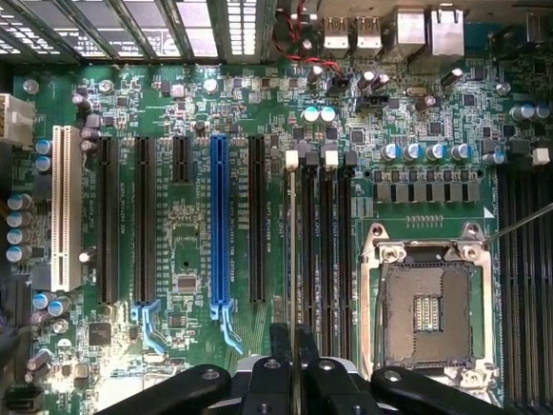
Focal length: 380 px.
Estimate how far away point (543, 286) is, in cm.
21.0
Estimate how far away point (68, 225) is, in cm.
19.0
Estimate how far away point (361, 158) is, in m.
0.214
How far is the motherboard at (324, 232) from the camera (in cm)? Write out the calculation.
Actual size: about 26.9 cm
Opposite edges: (11, 241), (496, 228)
Size in the image = sqrt((496 - 11)^2 + (241 - 228)^2) = 485 px
Distance = focal length * actual size / size in the image = 380 * 26.9 / 485 = 21.1 cm
